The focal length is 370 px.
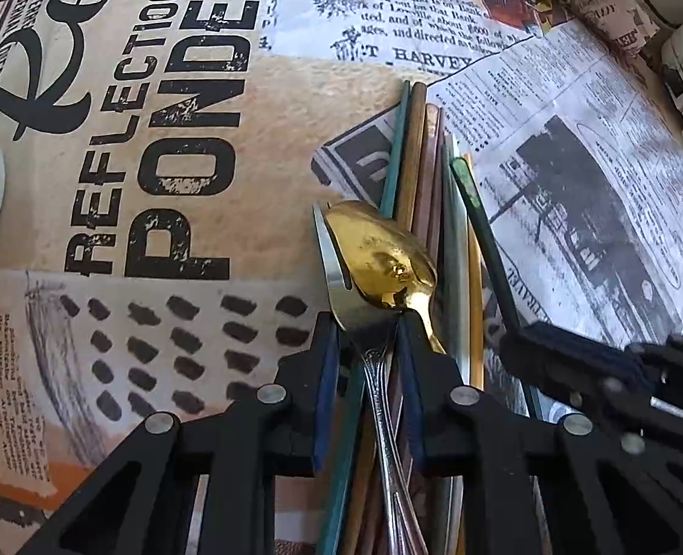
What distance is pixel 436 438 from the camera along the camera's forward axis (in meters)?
0.07

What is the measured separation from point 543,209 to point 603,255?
0.05 m

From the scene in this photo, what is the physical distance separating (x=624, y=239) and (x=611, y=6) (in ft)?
0.78

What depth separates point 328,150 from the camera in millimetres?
149

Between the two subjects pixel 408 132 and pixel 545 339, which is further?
pixel 408 132

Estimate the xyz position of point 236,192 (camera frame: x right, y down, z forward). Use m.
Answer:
(-0.041, -0.032, 0.138)

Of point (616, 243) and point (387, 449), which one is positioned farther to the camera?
point (616, 243)

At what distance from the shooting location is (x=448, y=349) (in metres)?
0.14

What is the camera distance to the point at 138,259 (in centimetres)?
12.5

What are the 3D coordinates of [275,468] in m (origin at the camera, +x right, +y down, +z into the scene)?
(-0.015, 0.042, 0.073)

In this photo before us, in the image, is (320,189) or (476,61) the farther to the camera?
(476,61)

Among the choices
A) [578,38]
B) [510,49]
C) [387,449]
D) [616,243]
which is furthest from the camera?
[578,38]

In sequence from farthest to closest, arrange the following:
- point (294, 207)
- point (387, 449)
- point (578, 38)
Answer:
point (578, 38), point (294, 207), point (387, 449)

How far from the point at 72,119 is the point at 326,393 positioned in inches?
6.44

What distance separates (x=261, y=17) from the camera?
0.16 meters

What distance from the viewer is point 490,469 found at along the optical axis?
59mm

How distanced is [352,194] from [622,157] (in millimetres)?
197

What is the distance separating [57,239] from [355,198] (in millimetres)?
127

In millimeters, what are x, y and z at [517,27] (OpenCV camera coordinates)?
(128, -181, 204)

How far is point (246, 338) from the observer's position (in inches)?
4.99

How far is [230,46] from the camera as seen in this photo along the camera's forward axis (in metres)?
0.15

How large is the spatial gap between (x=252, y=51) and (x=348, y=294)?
0.13 meters

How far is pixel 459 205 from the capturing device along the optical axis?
0.484ft
